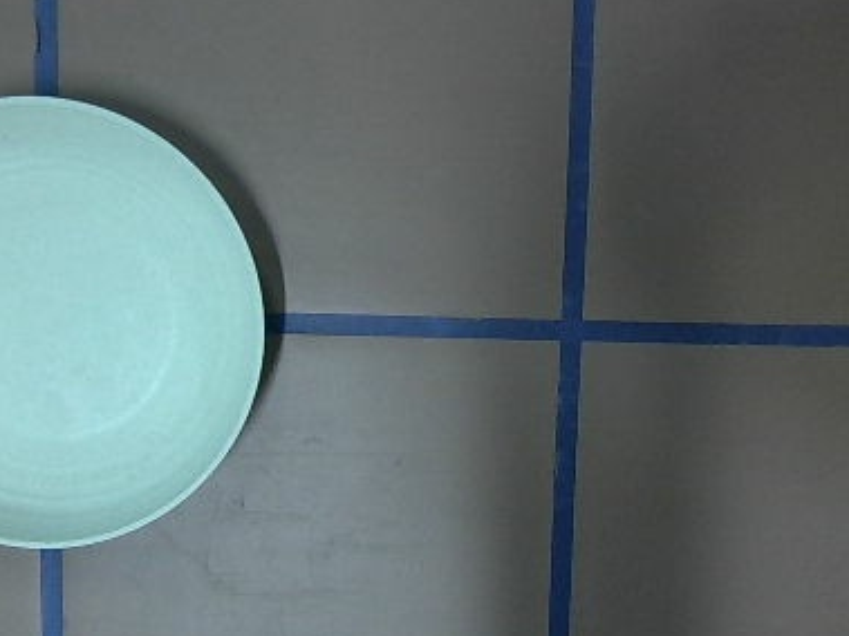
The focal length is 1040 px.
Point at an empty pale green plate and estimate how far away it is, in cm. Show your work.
Position in the image: (41, 321)
Opposite edges: (38, 97), (38, 549)
Size in pixels = 549 − 97 = 452 px
True size ≈ 20.4 cm
Distance = focal length × true size / size in pixels = 1040 × 20.4 / 452 = 46.9 cm
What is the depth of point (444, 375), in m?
0.489
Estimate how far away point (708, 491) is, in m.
0.495
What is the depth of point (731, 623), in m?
0.502
